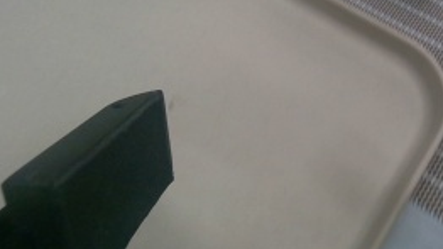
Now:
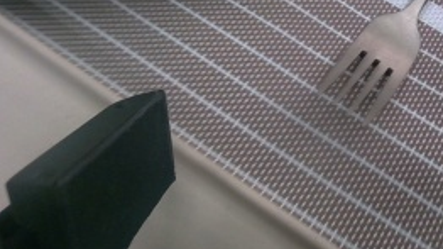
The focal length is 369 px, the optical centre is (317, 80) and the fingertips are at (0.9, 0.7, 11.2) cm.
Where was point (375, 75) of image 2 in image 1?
out of view
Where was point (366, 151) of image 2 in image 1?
[429, 11]
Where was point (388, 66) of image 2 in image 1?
out of view
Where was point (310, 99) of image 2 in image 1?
out of view
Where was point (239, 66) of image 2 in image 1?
out of view
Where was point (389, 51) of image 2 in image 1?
out of view
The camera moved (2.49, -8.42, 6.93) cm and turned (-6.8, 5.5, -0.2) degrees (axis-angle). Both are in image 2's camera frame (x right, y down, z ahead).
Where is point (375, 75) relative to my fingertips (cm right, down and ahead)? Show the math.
In image 1: out of view, so can't triangulate
Depth ≈ 13.7 cm
Right of the camera = (x - centre x) × depth / focal length = (375 - 317) × 13.7 / 369 = 2.2 cm
Down from the camera = (y - centre y) × depth / focal length = (75 - 80) × 13.7 / 369 = -0.2 cm
From the fingertips = (right, down, depth) - fingertips = (2.2, -0.2, 13.7) - (0.9, 0.7, 11.2) = (1.3, -0.9, 2.5) cm
Between the fingers? no
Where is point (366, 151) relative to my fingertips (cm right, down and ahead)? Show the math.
In image 1: (429, 11)
Lens distortion: small
With the camera's turn undone = (429, 11) rotated by (6.8, -5.5, 0.2) degrees = (394, -33)
Shift in y = -33 - 151 = -184 px
Pixels from centre = -33 - 80 = -113 px
Depth = (focal length × move down - pixels from centre × move ahead) / shift = (369 × (-8.42) - (-113) × 6.93) / (-184) = (-3106.98 - (-783.09)) / (-184) = -2323.89 / (-184) = 12.6 cm
Right of the camera = (x - centre x) × depth / focal length = (366 - 317) × 12.6 / 369 = 1.7 cm
Down from the camera = (y - centre y) × depth / focal length = (151 - 80) × 12.6 / 369 = 2.4 cm
From the fingertips = (right, down, depth) - fingertips = (1.7, 2.4, 12.6) - (0.9, 0.7, 11.2) = (0.8, 1.7, 1.4) cm
Between the fingers? no
